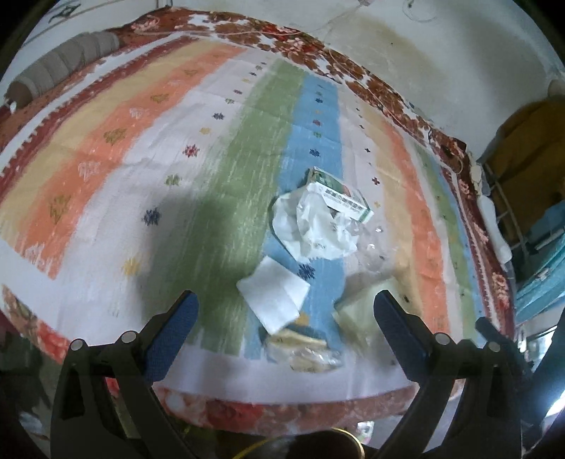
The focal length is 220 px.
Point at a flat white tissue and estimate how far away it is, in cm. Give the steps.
Position in the image: (273, 298)
Edge pixels: (254, 271), (297, 318)
Span in pixels = sqrt((297 - 254)^2 + (318 - 271)^2) = 64 px
Actual span: about 6.8 cm
Distance from the camera = focal length * actual span / span in pixels = 220 * 6.8 / 64 = 23.4 cm
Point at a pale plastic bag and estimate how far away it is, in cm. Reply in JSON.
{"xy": [356, 303], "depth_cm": 23.4}
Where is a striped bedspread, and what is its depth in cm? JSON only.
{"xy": [116, 165], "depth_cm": 21.0}
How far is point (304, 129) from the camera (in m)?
0.413
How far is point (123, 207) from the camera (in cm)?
19.5
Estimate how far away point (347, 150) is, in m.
0.439
